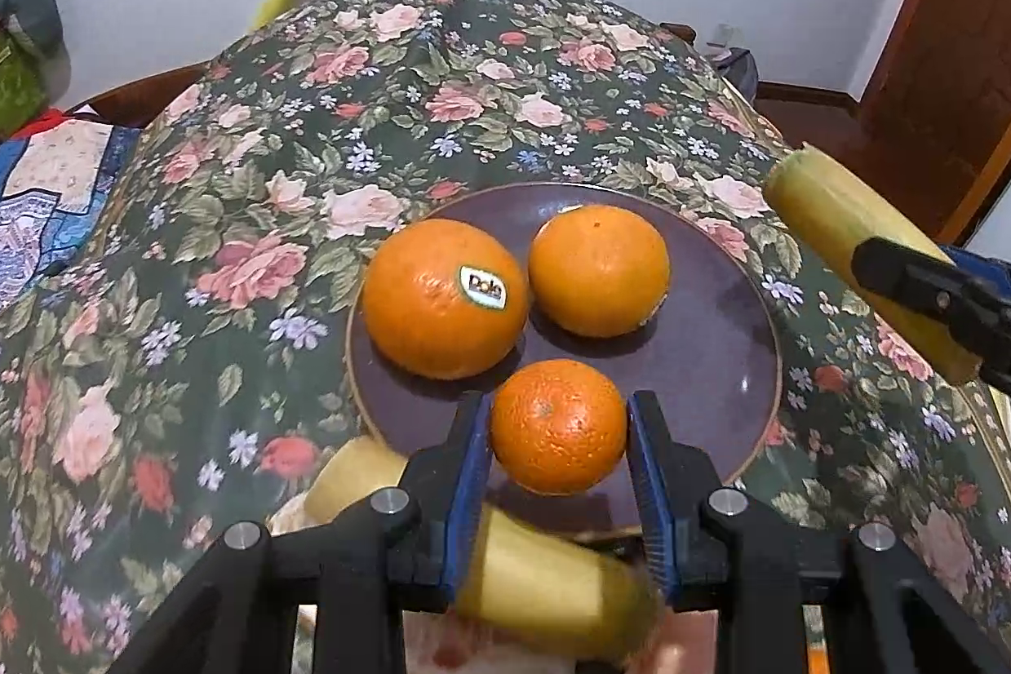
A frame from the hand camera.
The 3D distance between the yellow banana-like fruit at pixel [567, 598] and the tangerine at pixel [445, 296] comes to 4.2 in.
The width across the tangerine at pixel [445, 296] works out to 2.5 in.
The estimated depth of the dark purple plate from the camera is 9.0 in.
